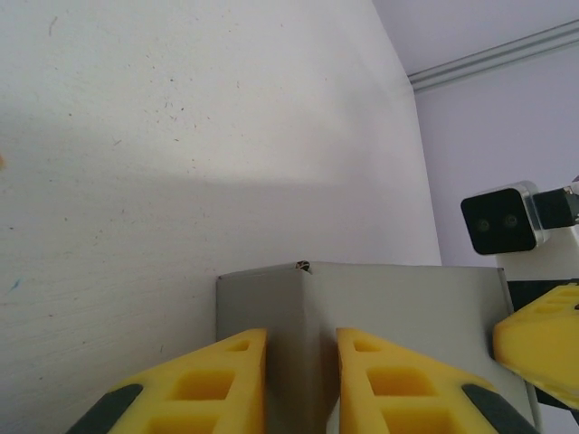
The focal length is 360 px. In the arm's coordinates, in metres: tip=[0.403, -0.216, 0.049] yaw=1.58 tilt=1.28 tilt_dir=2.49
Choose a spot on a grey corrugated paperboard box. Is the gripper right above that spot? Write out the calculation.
Grey corrugated paperboard box: pixel (437, 311)
Spot straight below the gripper: (203, 350)
Gap right in the image: about 0.051 m
Gap up in the image: about 0.015 m
Image right, in the arm's axes = (cos(yaw), sin(yaw)) = (cos(1.58), sin(1.58)) = (-0.009, 1.000)
Image up, in the arm's axes = (-sin(yaw), cos(yaw)) = (-1.000, -0.009)
Move = gap right * image right + gap up * image up = 0.051 * (-0.009, 1.000) + 0.015 * (-1.000, -0.009) = (-0.015, 0.051) m
Goal = tip + move = (0.403, -0.216) + (-0.015, 0.051) = (0.388, -0.165) m
Distance to move = sqrt((-0.015)^2 + 0.051^2) = 0.053 m
Lined up (within 0.02 m)? 0.053 >= 0.02, so no
